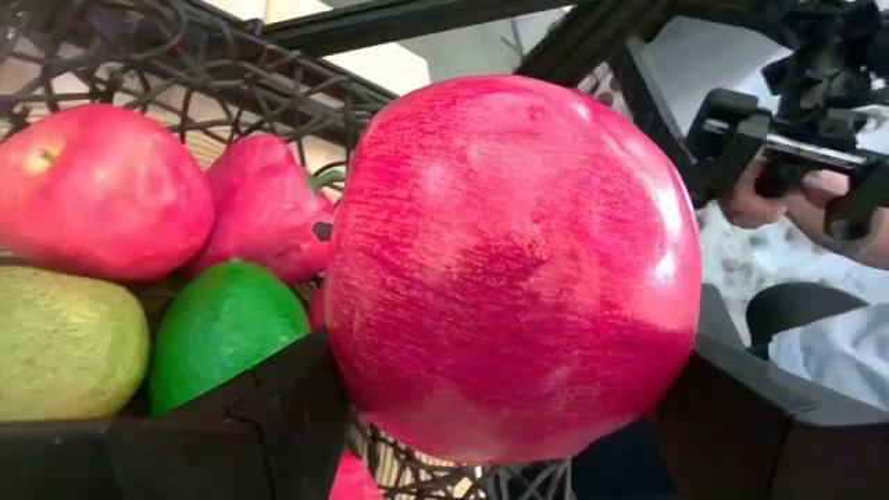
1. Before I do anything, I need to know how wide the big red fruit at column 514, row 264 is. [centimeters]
Approx. 6.7 centimeters.
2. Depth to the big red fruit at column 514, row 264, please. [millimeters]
Approx. 71 millimeters.
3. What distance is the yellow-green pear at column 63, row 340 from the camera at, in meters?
Approx. 0.141 meters.
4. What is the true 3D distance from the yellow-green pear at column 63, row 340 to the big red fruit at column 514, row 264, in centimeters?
Approx. 15.2 centimeters.
